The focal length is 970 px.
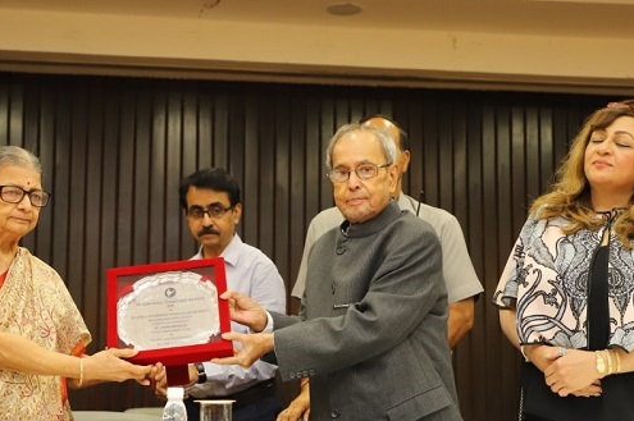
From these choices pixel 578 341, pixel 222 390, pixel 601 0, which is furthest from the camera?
pixel 601 0

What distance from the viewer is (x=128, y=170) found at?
6.04 m

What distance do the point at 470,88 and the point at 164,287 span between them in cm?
412

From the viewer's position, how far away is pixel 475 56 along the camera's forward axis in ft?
19.8

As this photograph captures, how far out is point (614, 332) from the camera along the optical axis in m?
2.36

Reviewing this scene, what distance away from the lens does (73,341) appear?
115 inches

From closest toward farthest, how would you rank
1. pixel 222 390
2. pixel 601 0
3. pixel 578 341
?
pixel 578 341
pixel 222 390
pixel 601 0

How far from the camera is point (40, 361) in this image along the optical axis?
2566 mm

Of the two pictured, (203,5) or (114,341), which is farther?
(203,5)

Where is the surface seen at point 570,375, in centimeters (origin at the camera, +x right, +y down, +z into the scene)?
(61, 40, 233)

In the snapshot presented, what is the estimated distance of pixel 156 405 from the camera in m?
5.88

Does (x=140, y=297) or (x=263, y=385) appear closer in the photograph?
(x=140, y=297)

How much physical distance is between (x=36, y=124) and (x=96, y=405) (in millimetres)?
1764

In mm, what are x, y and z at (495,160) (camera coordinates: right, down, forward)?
(1158, -324, 6366)

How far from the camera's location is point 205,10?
568cm

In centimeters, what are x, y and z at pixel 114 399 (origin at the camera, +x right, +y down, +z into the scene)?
(-123, 116, 587)

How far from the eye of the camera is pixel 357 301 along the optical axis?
2579 mm

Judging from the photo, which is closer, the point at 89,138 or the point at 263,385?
the point at 263,385

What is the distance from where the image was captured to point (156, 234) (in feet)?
19.6

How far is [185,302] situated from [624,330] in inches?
44.4

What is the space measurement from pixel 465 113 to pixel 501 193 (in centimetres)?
58

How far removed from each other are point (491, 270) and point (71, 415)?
385 centimetres

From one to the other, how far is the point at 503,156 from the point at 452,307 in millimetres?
2800
